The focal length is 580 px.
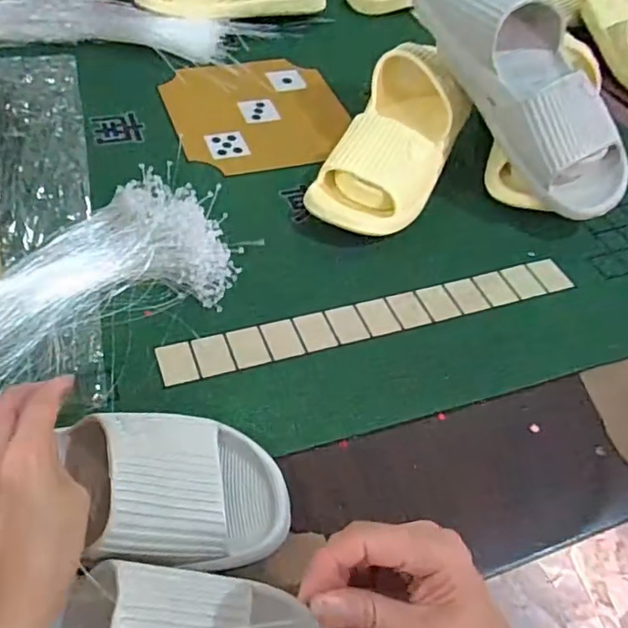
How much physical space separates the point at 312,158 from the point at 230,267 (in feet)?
0.698

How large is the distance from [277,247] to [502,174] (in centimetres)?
27.2

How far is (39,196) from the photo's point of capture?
0.553 metres

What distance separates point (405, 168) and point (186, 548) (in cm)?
42.2

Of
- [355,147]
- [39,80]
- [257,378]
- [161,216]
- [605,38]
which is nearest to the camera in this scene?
[257,378]

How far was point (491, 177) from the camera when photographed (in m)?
0.658

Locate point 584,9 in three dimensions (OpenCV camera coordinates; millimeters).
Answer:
(388, -441, 905)

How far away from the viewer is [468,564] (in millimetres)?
281

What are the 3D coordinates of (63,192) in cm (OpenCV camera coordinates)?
(-25.5, -12.3, 56.5)

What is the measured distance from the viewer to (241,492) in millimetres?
386

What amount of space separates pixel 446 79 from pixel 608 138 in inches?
6.77

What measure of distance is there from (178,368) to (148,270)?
0.099 meters

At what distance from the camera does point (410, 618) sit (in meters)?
0.269

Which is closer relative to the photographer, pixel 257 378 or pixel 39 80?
pixel 257 378

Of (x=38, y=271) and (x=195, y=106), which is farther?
(x=195, y=106)

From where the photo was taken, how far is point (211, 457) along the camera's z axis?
0.371 meters

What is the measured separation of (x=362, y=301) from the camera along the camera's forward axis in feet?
1.769

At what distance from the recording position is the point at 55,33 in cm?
71.6

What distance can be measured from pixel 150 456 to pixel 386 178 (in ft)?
1.220

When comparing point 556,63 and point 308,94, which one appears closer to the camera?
point 556,63

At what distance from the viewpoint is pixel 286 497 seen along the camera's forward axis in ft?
1.296

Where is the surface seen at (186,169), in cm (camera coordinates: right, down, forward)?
(-13.9, -15.5, 61.5)

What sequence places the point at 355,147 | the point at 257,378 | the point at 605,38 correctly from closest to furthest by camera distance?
1. the point at 257,378
2. the point at 355,147
3. the point at 605,38
